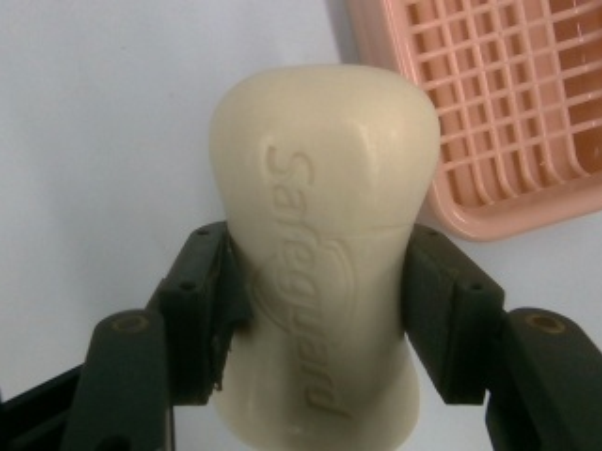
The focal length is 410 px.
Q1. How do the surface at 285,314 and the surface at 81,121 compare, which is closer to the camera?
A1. surface at 285,314

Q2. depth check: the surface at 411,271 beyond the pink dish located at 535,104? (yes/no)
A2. No.

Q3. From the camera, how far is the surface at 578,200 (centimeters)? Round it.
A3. 15

